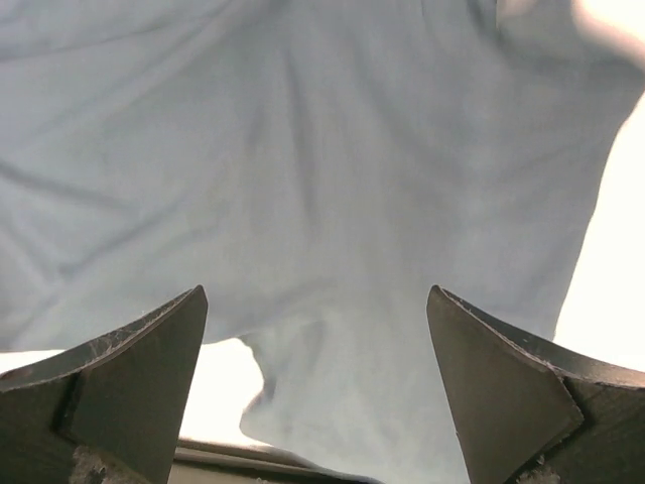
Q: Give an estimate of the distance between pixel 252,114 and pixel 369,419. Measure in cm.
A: 25.3 centimeters.
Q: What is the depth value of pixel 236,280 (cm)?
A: 31.7 centimeters.
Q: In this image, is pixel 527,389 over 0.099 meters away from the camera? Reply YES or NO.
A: NO.
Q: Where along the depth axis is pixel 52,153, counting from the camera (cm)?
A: 33.5 centimeters.
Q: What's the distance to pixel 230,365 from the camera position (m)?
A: 0.339 meters.
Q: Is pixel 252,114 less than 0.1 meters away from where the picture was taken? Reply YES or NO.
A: NO.
